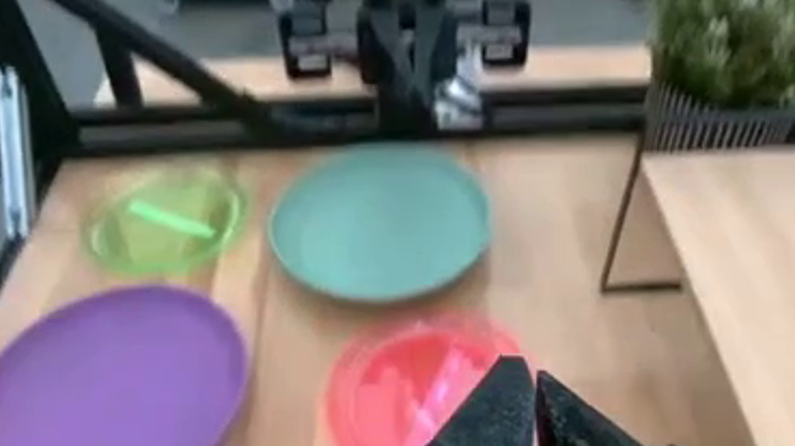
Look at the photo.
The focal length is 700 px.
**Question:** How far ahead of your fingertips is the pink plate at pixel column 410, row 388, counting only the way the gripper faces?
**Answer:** 36.5 cm

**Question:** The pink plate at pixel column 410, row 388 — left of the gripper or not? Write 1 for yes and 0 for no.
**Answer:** 1

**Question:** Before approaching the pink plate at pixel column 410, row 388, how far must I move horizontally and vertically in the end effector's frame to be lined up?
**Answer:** 4.7 cm left, 22.0 cm down

